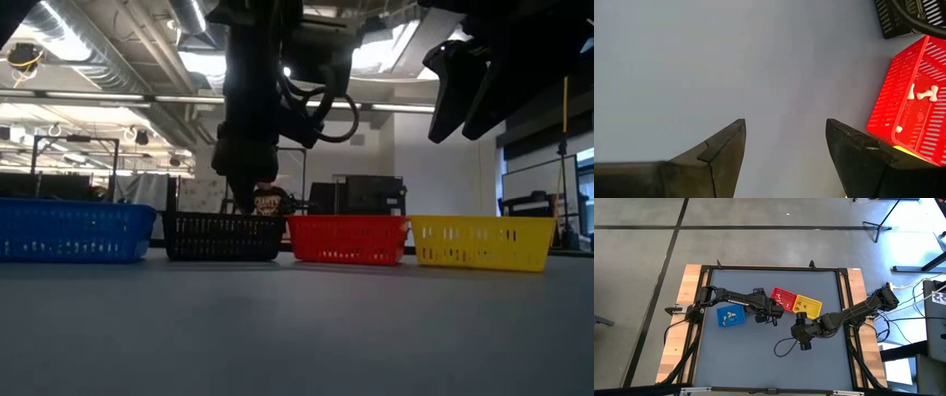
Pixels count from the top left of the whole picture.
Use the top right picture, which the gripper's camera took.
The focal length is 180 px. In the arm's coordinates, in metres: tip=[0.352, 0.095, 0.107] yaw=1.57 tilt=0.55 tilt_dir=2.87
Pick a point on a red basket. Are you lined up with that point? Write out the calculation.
Red basket: pixel (902, 104)
Where the gripper would land: (763, 128)
Gap right in the image ≈ 0.148 m
Gap up in the image ≈ 0.027 m
Image right, in the arm's axes = (cos(yaw), sin(yaw)) = (cos(1.57), sin(1.57)) = (0.001, 1.000)
Image up, in the arm's axes = (-sin(yaw), cos(yaw)) = (-1.000, 0.001)
Move = gap right · image right + gap up · image up = 0.148 · (0.001, 1.000) + 0.027 · (-1.000, 0.001) = (-0.027, 0.148) m
Target = tip + move = (0.352, 0.095) + (-0.027, 0.148) = (0.325, 0.243) m
Length of the move = √((-0.027)² + 0.148²) = 0.150 m
Lined up (within 0.02 m)? 0.150 ≥ 0.02, so no
